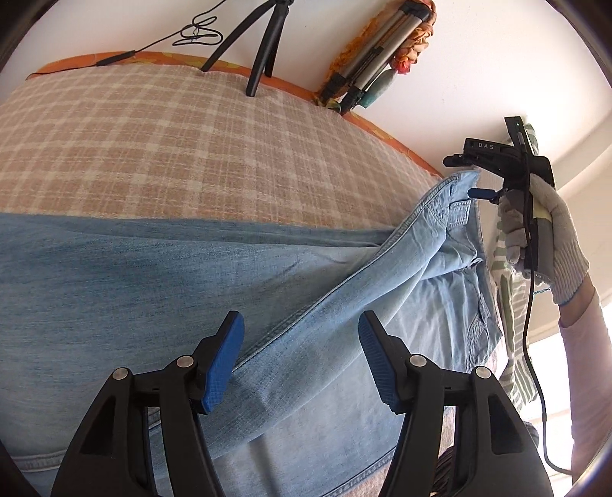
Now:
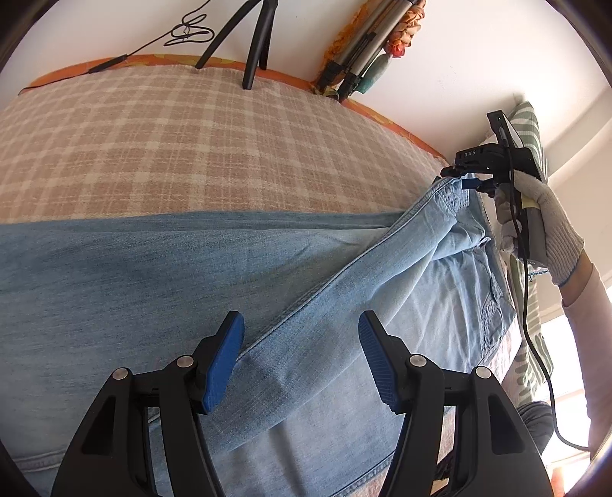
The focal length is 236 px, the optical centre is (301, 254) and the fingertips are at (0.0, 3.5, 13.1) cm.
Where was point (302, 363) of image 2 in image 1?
[285, 383]
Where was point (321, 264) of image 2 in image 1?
[309, 280]
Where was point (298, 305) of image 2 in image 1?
[283, 327]
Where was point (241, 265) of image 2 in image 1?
[229, 277]
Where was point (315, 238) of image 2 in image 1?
[305, 255]
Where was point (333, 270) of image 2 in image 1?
[321, 289]
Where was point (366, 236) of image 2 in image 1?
[356, 254]
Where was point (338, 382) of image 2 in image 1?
[319, 397]
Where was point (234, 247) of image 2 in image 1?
[224, 260]
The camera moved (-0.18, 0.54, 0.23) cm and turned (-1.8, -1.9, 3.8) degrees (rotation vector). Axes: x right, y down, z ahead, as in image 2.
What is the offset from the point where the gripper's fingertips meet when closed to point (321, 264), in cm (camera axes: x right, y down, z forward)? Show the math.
Same point in image 1: (309, 280)
Lens distortion: small
Corrected for the turn = (309, 280) rotated by (1.8, 1.9, -3.8) degrees = (318, 272)
Disparity in y = 272 - 264 = 8 px, too small to triangulate
Depth by eye ~ 17.0 cm
Right of the camera = (x - centre x) * depth / focal length = (321 - 301) * 17.0 / 236 = 1.4 cm
Down from the camera = (y - centre y) * depth / focal length = (264 - 254) * 17.0 / 236 = 0.7 cm
Offset = (right, down, depth) - fingertips = (1.4, 0.7, 17.0) - (0.0, 3.5, 13.1) = (1.4, -2.8, 3.9) cm
Would closing now pinch that exact spot? no
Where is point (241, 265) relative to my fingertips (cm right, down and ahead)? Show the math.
Same point in image 1: (229, 277)
Lens distortion: small
Corrected for the turn = (229, 277) rotated by (1.8, 1.9, -3.8) degrees = (239, 274)
Disparity in y = 274 - 265 = 9 px, too small to triangulate
Depth by eye ~ 14.7 cm
Right of the camera = (x - centre x) * depth / focal length = (241 - 301) * 14.7 / 236 = -3.7 cm
Down from the camera = (y - centre y) * depth / focal length = (265 - 254) * 14.7 / 236 = 0.7 cm
Offset = (right, down, depth) - fingertips = (-3.7, 0.7, 14.7) - (0.0, 3.5, 13.1) = (-3.7, -2.8, 1.6) cm
Would closing now pinch that exact spot? no
